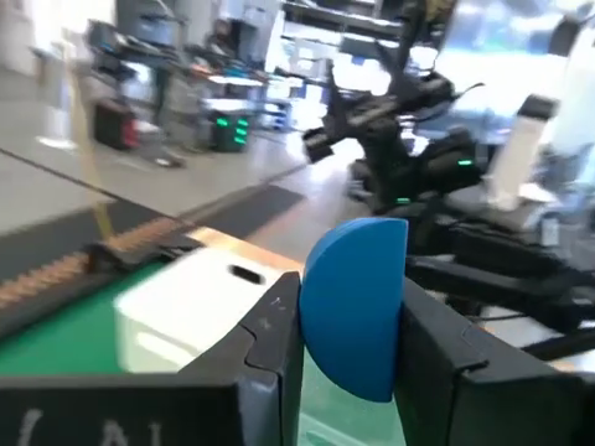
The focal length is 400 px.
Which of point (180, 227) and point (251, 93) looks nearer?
point (180, 227)

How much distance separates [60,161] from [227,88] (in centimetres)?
204.3

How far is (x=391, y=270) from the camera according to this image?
0.279ft

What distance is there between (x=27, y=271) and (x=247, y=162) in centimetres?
289.8

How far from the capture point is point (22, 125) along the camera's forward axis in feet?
12.80

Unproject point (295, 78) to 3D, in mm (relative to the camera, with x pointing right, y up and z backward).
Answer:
(-24, 1760, -4907)

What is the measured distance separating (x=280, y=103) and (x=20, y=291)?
3.83 metres

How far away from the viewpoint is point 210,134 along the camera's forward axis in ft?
14.74

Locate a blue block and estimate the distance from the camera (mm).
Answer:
(352,309), 86 mm

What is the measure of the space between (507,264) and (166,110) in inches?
170.29

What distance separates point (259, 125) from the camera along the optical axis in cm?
502.8

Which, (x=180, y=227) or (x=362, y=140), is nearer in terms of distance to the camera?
(x=362, y=140)

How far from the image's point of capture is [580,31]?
388.8cm

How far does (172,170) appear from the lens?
3743 millimetres

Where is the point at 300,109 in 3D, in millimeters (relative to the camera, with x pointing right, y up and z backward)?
(37, 1411, -5016)

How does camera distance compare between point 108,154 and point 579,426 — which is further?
point 108,154

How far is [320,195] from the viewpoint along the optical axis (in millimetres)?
4030

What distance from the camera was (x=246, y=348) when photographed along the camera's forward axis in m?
0.07
